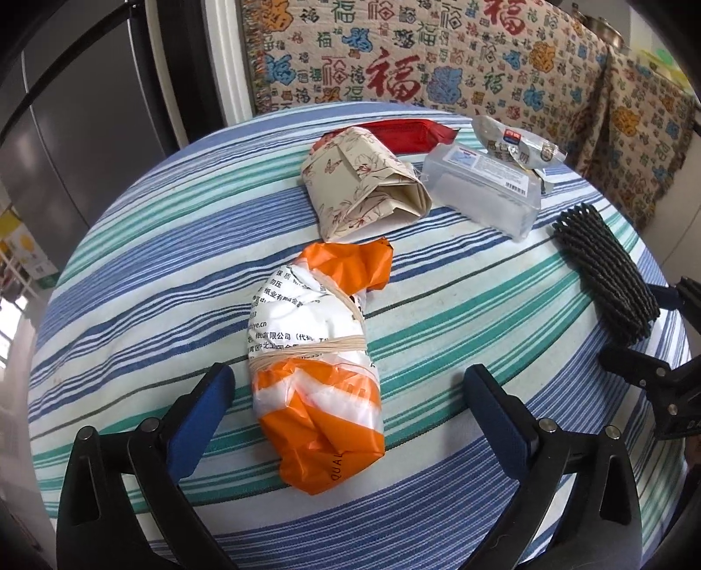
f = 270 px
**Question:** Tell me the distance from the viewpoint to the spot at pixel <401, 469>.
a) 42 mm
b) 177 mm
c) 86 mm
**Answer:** c

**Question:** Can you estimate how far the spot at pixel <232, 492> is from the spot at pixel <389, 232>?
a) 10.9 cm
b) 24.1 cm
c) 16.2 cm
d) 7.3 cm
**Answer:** c

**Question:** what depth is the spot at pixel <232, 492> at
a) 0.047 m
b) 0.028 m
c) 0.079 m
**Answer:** c

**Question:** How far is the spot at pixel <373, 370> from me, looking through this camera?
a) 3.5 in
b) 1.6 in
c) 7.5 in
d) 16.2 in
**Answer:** a

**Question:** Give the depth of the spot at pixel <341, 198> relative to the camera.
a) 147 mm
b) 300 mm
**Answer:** a

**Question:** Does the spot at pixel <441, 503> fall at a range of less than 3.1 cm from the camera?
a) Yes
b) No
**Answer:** b

